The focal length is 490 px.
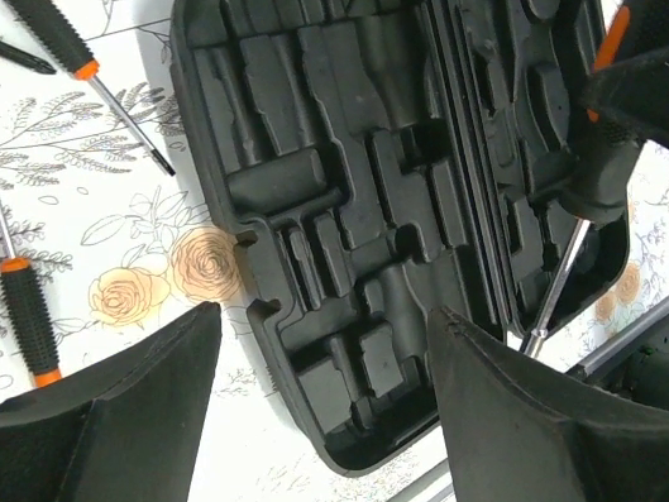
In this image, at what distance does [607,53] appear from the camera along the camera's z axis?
0.174m

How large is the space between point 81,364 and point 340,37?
19.1cm

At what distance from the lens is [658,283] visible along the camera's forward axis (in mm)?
473

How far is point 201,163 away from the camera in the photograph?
20.2cm

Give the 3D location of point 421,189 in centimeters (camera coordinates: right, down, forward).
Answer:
(4.7, -3.4, 26.7)

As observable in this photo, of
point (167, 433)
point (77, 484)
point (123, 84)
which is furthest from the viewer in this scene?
point (123, 84)

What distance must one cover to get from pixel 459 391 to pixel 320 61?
0.556 ft

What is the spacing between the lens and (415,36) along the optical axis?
0.841 feet

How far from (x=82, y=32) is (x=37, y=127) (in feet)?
0.141

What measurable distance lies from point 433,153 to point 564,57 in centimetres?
14.5

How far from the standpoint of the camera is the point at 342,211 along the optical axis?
0.788 ft

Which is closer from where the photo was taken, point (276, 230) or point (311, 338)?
point (276, 230)

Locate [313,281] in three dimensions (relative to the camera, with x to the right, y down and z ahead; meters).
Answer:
(-0.010, 0.014, 0.234)

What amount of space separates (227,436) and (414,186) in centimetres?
16.2

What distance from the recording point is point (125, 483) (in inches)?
3.26

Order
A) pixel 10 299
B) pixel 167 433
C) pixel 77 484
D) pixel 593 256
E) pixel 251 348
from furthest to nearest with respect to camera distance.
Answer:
pixel 593 256, pixel 251 348, pixel 10 299, pixel 167 433, pixel 77 484

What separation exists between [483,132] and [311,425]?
183mm

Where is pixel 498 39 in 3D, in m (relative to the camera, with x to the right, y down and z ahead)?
(0.102, -0.131, 0.302)

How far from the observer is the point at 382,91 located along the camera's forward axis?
0.840 feet

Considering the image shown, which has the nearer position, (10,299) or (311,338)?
(10,299)

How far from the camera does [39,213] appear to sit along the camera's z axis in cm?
19.5

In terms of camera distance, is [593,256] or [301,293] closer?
[301,293]

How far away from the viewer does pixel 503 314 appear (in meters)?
0.304
